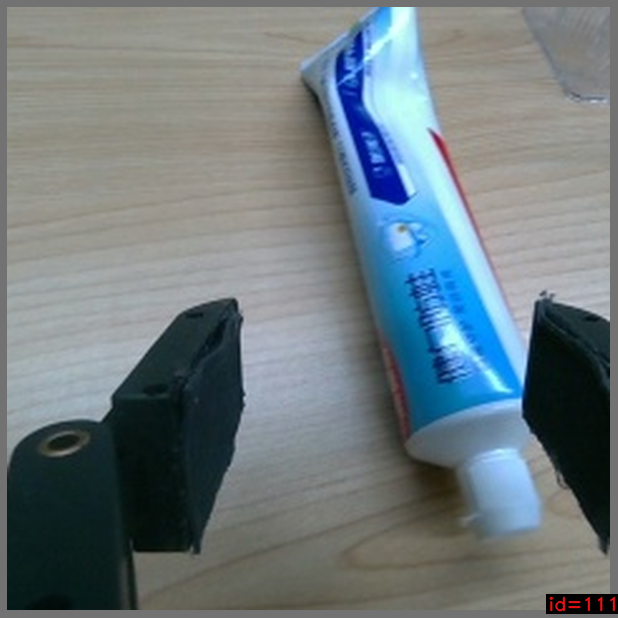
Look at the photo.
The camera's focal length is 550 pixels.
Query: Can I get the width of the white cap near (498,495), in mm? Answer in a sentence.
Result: The width of the white cap near (498,495) is 18 millimeters.
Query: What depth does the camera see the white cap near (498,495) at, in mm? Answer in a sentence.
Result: The distance from the camera to the white cap near (498,495) comes out to 131 millimeters.
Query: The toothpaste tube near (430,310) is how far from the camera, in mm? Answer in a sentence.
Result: Measured from the camera, the toothpaste tube near (430,310) is 140 millimeters away.
